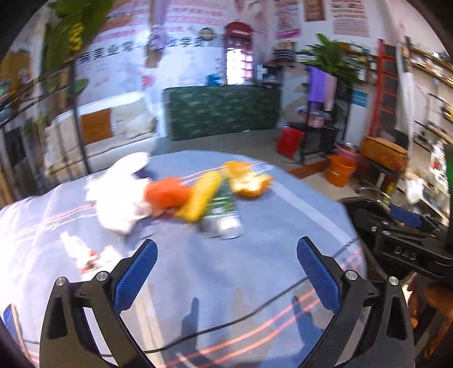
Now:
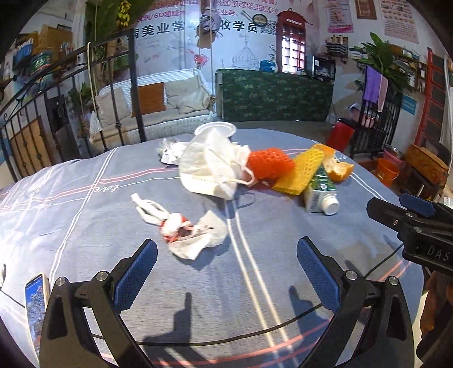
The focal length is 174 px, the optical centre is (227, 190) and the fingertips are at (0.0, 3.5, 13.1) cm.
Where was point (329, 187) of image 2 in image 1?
[227, 210]
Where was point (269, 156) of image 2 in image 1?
[160, 188]
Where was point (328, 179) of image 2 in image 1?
[229, 200]
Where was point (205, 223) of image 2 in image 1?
[104, 257]
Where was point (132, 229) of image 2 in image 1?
[63, 263]
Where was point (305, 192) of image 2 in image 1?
[203, 217]
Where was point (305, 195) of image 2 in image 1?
[203, 221]
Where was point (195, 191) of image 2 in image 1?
[107, 227]
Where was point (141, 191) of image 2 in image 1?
[71, 229]
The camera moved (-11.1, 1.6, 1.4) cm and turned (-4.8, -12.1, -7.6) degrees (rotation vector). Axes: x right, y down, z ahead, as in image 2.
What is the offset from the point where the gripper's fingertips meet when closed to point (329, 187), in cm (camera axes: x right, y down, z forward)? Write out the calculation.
Same point in image 1: (227, 210)
Lens distortion: too large to triangulate
Estimated depth ~ 24.3 cm
Right of the camera ~ 16.0 cm
Down from the camera ~ -0.5 cm
From the fingertips = (right, down, depth) - fingertips = (16.0, -0.5, 24.3) - (0.0, 3.5, 13.1) = (16.0, -4.0, 11.2) cm
Between the fingers? no
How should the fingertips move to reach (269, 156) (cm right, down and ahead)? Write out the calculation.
Same point in image 1: (160, 188)
Lens distortion: small
Corrected for the turn = (160, 188) rotated by (4.8, 12.1, 7.6) degrees = (201, 168)
Shift in x = 201 - 269 = -68 px
Pixels from centre = 201 - 227 = -26 px
Depth = (focal length * move right - pixels from centre * move ahead) / shift = (174 * (-11.1) - (-26) * 1.4) / (-68) = (-1931.4 - (-36.4)) / (-68) = -1895 / (-68) = 27.9 cm
Right of the camera ~ 6.9 cm
Down from the camera ~ -5.7 cm
From the fingertips = (right, down, depth) - fingertips = (6.9, -5.7, 27.9) - (0.0, 3.5, 13.1) = (6.9, -9.2, 14.8) cm
Between the fingers? no
